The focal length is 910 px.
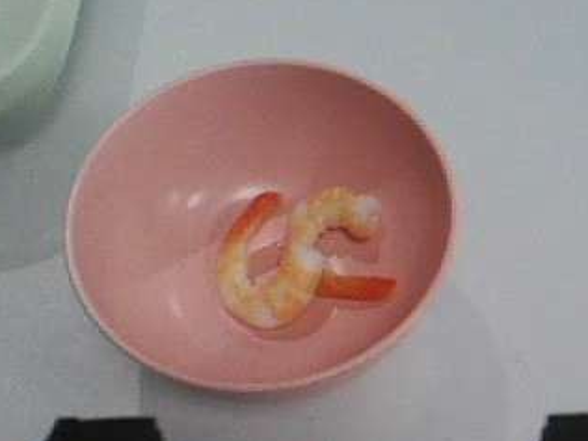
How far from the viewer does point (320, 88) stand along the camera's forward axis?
1.150ft

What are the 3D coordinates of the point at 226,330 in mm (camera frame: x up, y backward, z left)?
(-42, -347, 26)

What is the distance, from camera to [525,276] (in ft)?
1.188

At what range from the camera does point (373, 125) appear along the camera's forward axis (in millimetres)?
348

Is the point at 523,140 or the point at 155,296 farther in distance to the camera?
the point at 523,140

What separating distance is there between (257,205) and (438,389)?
0.100m

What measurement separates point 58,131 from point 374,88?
15.5 cm

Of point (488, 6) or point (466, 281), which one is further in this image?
point (488, 6)

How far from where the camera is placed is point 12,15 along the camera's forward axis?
0.370 m

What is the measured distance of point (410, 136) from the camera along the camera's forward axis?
33.6 cm

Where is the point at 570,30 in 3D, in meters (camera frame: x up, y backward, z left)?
(0.089, -0.430, -0.130)

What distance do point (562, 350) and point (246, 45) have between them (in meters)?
0.204

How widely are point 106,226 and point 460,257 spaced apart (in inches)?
5.53

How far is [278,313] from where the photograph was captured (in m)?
0.344

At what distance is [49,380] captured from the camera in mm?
353

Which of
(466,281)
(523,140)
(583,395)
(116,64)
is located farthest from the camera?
(116,64)

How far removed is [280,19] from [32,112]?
130 millimetres

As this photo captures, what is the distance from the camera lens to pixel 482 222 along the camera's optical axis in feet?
1.236

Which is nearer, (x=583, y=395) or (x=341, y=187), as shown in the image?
(x=583, y=395)

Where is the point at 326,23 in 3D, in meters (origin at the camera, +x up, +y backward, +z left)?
(0.095, -0.443, -0.016)

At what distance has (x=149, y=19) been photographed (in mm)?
450

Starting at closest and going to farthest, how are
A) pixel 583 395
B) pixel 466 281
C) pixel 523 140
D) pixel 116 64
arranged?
pixel 583 395, pixel 466 281, pixel 523 140, pixel 116 64

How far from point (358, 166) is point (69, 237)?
0.115 m
